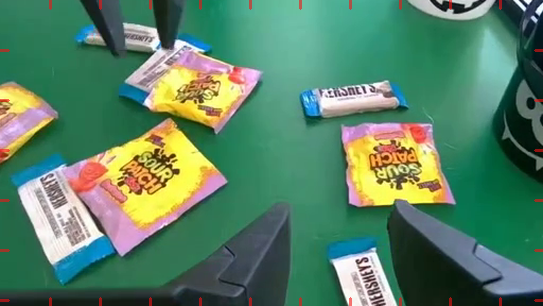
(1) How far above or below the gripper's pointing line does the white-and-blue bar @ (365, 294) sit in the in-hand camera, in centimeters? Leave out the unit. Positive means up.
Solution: -9.4
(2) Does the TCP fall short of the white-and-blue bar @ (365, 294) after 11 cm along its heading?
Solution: No
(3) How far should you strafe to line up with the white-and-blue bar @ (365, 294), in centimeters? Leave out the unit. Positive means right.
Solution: +2.2
